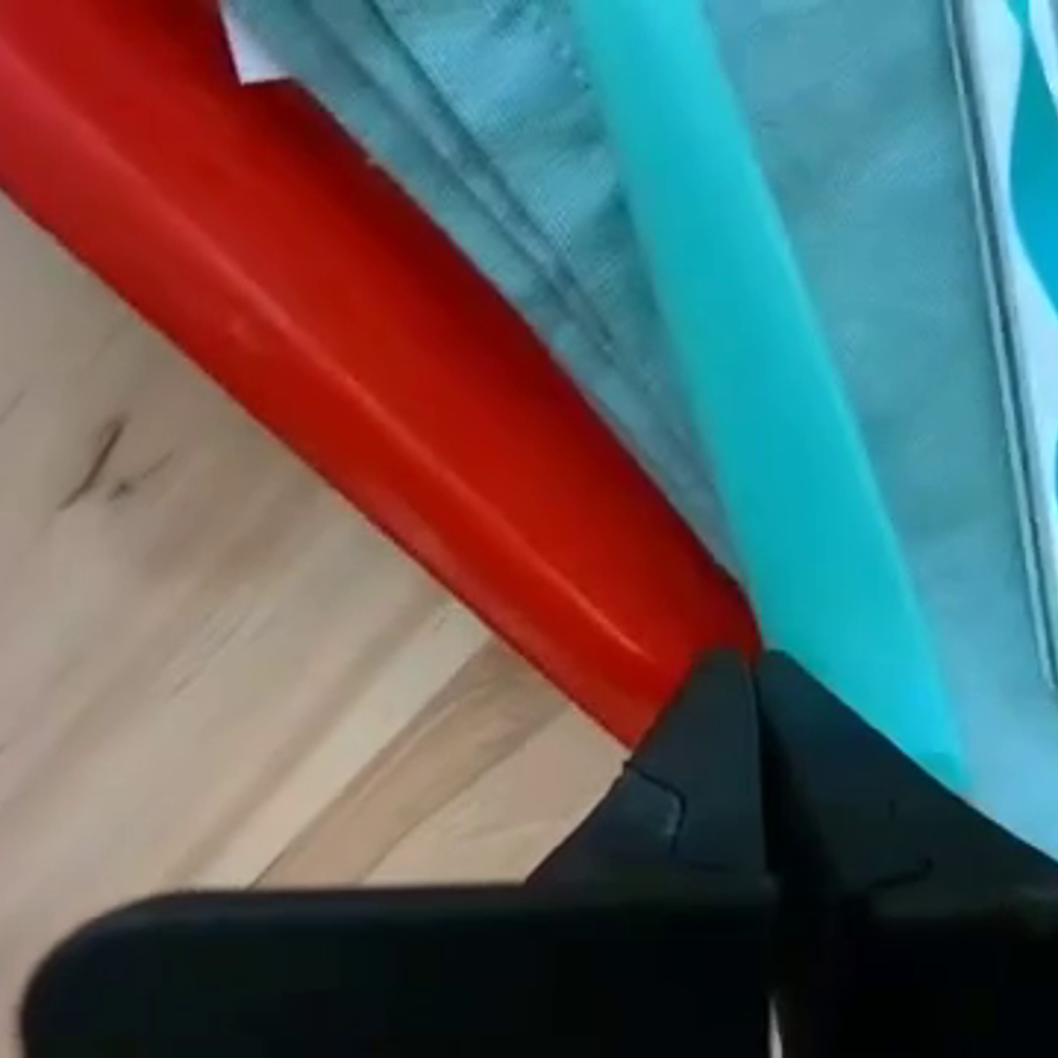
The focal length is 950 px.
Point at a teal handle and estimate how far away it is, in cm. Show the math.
Location: (789, 456)
Edges: (695, 420), (835, 373)
Size in pixels = sqrt((835 - 695)**2 + (420 - 373)**2) = 148 px
Actual size ~ 1.7 cm
Distance = focal length * actual size / size in pixels = 950 * 1.7 / 148 = 10.9 cm
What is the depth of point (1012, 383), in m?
0.120
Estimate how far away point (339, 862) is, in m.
0.141
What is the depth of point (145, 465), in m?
0.115
